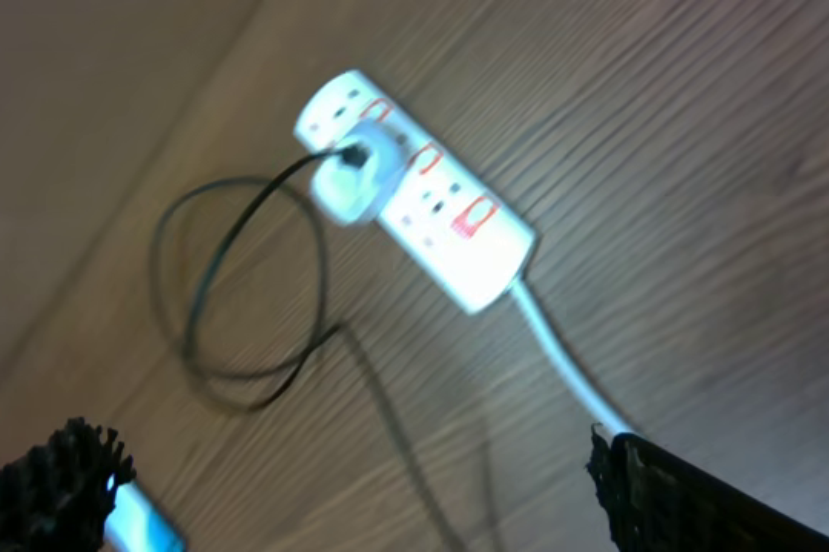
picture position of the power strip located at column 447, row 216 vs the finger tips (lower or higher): higher
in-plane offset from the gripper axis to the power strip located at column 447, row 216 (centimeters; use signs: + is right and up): [5.5, -3.6]
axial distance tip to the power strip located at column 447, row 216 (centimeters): 25.6
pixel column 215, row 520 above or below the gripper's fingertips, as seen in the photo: below
